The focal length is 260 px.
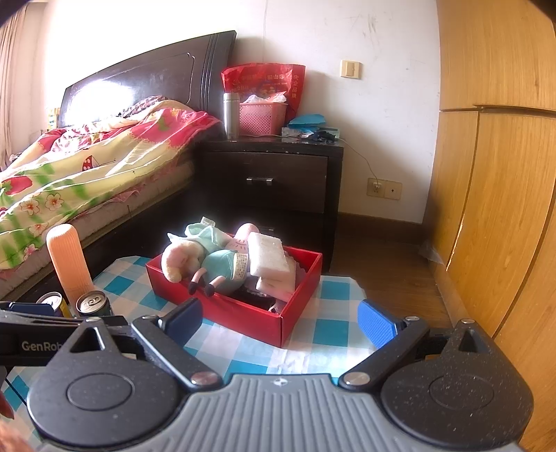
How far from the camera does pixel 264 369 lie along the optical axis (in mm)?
330

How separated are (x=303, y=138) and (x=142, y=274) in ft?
2.357

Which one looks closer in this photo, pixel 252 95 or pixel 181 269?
pixel 181 269

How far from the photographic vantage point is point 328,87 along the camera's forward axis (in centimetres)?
102.6

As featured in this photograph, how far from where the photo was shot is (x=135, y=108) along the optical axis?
1.024m

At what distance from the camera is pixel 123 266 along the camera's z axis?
1.757ft

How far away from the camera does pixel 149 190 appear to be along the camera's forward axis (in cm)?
71.1

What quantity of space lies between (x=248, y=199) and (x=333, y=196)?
300 millimetres

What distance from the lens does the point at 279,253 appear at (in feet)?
1.411

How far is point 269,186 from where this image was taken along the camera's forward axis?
2.886ft

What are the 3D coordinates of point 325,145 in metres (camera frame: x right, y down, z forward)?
(0.146, -0.303, 0.777)

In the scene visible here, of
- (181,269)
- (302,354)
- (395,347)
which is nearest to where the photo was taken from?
(395,347)

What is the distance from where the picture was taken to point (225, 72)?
3.089 feet

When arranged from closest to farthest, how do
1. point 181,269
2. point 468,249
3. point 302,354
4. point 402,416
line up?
point 402,416
point 302,354
point 181,269
point 468,249

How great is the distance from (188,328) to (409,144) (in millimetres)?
1240

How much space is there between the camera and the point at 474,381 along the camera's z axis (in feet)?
0.146

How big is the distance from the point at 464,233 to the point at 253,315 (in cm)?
74.9

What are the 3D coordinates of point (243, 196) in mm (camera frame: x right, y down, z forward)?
(-131, -160, 923)

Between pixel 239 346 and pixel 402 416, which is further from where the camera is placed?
pixel 239 346

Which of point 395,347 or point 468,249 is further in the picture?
point 468,249

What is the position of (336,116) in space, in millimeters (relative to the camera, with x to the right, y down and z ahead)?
(260, -574, 1079)

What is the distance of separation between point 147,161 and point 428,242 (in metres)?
1.180

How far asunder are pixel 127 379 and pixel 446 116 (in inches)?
47.98
